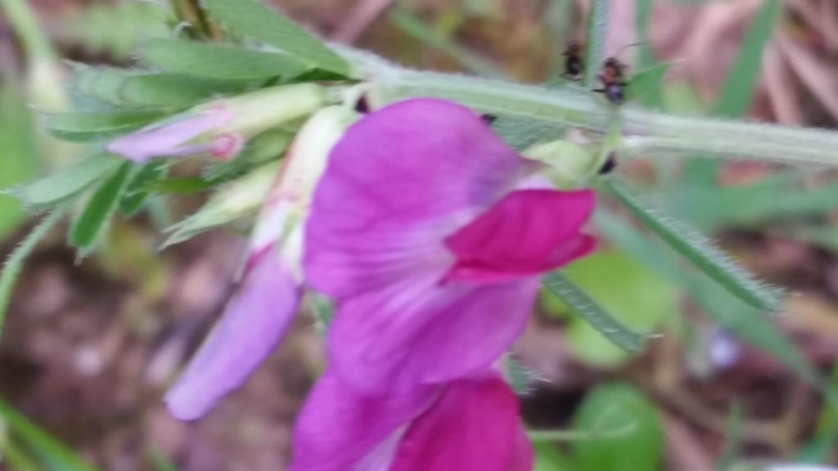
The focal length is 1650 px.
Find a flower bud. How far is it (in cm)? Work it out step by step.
Position in the image: (221, 124)
Opposite edges: (110, 150), (325, 94)
Size in pixels = sqrt((325 - 110)^2 + (150 - 94)^2) = 222 px
Actual size: about 1.3 cm
Depth = focal length * actual size / size in pixels = 1650 * 1.3 / 222 = 9.7 cm
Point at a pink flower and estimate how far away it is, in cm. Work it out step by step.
Position in the image: (263, 277)
Opposite edges: (195, 418), (336, 109)
Size in pixels = sqrt((336 - 195)^2 + (418 - 109)^2) = 340 px
Actual size: about 2.0 cm
Depth = focal length * actual size / size in pixels = 1650 * 2.0 / 340 = 9.7 cm
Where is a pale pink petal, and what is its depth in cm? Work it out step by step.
Position in the image: (403, 193)
Opposite edges: (307, 275), (484, 124)
Size in pixels = sqrt((484 - 307)^2 + (275 - 124)^2) = 233 px
Actual size: about 1.3 cm
Depth = focal length * actual size / size in pixels = 1650 * 1.3 / 233 = 9.2 cm
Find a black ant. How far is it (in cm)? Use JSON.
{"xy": [614, 78], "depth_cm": 10.9}
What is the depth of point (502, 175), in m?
0.10
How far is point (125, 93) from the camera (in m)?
0.10
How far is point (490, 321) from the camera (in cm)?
9.6
